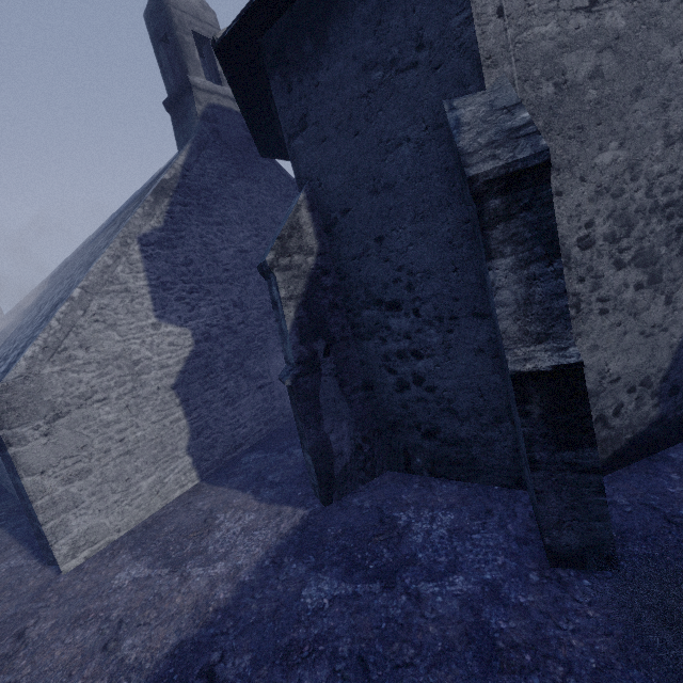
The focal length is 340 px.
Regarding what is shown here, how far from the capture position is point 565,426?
10.8 ft

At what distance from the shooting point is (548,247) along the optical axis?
3.16 meters

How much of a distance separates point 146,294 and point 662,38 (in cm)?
915

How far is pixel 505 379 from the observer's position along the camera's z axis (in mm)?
4539

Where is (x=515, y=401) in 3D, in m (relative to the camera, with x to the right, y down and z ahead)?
(1.76, 0.61, 3.44)

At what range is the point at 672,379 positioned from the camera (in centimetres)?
478

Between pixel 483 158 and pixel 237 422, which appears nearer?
pixel 483 158

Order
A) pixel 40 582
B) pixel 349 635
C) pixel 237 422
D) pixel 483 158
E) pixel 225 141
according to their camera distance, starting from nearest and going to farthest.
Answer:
pixel 483 158 → pixel 349 635 → pixel 40 582 → pixel 237 422 → pixel 225 141

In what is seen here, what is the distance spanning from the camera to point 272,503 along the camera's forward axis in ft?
20.2

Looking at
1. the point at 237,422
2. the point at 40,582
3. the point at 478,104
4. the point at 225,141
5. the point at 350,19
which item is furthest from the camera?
the point at 225,141

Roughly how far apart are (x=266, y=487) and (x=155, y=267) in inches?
209

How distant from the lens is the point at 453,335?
4.79 m

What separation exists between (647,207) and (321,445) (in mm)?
5607

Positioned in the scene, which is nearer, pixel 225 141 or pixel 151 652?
pixel 151 652

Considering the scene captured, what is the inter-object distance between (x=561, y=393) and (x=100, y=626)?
6.22 meters

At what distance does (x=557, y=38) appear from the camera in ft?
12.9

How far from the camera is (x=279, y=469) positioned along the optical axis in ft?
24.2

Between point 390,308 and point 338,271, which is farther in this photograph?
point 338,271

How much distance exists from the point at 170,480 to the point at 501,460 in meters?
6.51

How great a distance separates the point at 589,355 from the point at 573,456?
175 centimetres

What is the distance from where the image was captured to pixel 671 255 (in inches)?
180

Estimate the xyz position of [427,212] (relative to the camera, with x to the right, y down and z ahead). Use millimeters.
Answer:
(1139, -1705, 4527)

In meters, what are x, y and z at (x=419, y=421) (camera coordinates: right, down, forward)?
(1.26, 1.28, 5.50)
